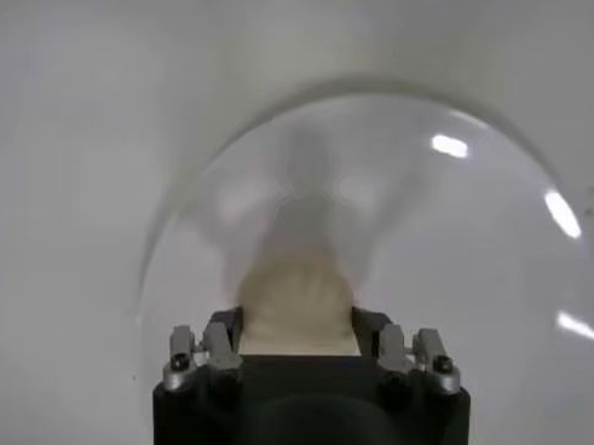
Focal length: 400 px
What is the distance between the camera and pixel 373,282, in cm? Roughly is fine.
28

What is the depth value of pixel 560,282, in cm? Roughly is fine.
28

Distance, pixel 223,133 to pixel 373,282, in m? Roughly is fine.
0.15

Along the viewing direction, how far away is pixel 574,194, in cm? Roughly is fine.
30

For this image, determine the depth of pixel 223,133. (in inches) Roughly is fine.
11

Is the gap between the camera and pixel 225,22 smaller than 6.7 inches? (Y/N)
N

